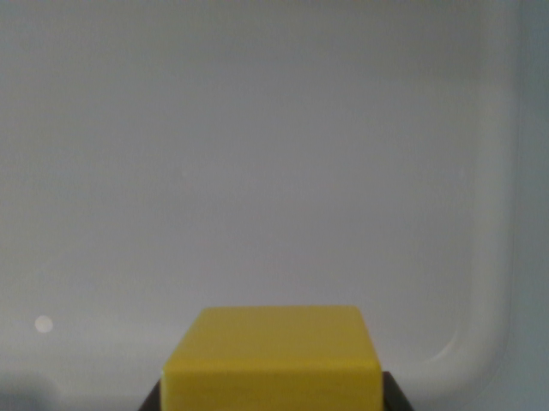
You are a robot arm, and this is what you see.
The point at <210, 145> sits 43.6cm from the camera.
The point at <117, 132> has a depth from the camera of 43.8cm.
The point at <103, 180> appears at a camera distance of 44.4cm.
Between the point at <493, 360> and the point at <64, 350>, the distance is 37.0cm.
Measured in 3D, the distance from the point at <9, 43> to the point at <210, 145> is 18.5cm.
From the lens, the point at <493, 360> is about 44.8cm away.
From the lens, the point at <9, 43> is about 43.5cm away.
